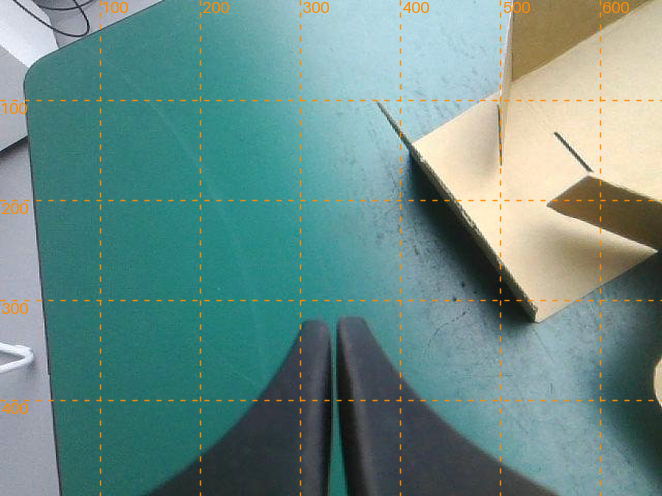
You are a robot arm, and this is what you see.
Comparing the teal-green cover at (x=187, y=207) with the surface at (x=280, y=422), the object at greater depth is the teal-green cover at (x=187, y=207).
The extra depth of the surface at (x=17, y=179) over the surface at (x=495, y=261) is 1.28m.
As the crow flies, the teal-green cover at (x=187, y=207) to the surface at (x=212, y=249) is 0.05m.
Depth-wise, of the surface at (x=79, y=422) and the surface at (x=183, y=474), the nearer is the surface at (x=183, y=474).
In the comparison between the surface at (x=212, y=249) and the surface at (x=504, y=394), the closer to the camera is the surface at (x=504, y=394).
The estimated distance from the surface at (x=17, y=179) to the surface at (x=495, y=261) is 1.70m.
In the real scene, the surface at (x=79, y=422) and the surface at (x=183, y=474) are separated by 0.44m, point to point.
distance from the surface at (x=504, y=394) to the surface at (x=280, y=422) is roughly 0.33m
